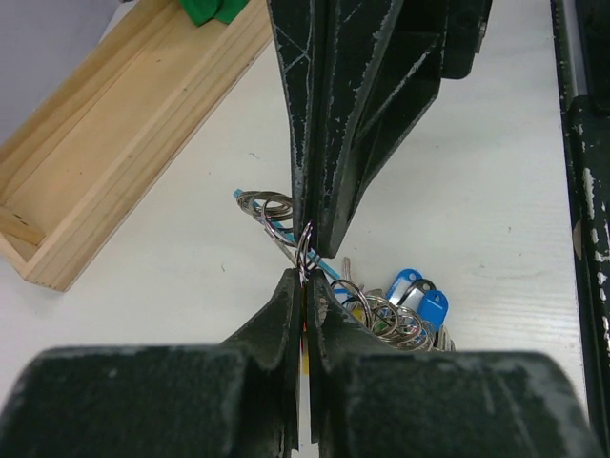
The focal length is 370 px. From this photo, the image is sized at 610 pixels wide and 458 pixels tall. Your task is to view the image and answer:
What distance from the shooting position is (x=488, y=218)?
315mm

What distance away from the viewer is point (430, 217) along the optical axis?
0.33 meters

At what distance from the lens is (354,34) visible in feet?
0.30

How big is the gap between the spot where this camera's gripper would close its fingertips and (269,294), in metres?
0.21

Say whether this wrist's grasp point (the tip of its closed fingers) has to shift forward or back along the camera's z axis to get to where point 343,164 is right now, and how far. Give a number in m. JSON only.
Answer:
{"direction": "back", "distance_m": 0.044}

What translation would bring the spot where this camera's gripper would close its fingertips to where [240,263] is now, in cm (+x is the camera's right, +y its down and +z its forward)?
(-6.8, 1.6, 22.4)

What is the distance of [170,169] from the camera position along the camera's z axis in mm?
462

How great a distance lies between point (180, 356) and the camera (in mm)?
33

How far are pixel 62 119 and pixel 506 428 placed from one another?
2.192 ft

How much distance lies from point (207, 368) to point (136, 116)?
569mm

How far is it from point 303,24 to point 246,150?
1.152 ft

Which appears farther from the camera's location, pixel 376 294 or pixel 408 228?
pixel 408 228

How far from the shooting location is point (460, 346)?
0.28 meters

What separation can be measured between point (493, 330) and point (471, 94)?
232 millimetres

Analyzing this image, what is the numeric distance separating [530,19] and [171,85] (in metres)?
0.46

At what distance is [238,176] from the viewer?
0.42 m

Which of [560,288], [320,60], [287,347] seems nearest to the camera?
[287,347]

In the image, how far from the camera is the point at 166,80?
21.12 inches

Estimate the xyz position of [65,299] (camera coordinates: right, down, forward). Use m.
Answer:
(-0.284, 0.082, 0.426)

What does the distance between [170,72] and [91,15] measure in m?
0.29

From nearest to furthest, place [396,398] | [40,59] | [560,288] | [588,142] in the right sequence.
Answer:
1. [396,398]
2. [560,288]
3. [588,142]
4. [40,59]

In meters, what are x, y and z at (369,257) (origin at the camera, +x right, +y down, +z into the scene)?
(0.052, 0.026, 0.334)

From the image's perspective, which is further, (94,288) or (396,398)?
(94,288)

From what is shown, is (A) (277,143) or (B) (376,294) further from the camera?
(A) (277,143)

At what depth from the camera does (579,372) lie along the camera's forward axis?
25.3cm

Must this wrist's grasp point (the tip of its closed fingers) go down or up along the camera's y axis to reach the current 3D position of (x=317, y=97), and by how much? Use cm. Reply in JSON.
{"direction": "up", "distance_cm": 5.5}

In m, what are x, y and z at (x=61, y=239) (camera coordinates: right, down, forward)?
(-0.269, 0.012, 0.397)
